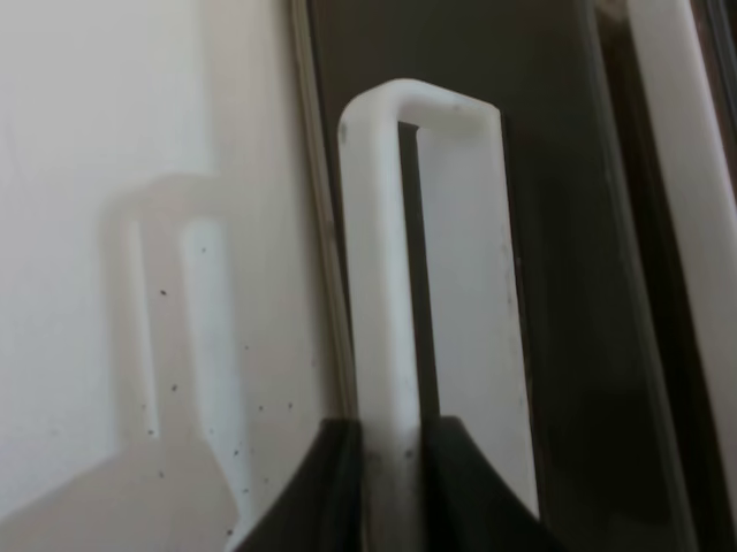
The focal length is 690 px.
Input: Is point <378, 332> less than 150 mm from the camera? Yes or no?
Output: yes
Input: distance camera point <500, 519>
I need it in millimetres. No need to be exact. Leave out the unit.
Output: 84
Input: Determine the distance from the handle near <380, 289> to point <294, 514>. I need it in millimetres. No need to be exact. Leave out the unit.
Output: 39
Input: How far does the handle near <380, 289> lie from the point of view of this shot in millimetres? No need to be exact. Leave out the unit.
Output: 111
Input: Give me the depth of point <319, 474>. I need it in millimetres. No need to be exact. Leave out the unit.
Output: 96
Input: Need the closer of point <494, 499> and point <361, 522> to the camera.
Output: point <494, 499>
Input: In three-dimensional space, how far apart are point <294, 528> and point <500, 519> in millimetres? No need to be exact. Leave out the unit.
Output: 25
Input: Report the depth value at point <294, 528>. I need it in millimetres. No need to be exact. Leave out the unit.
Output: 83
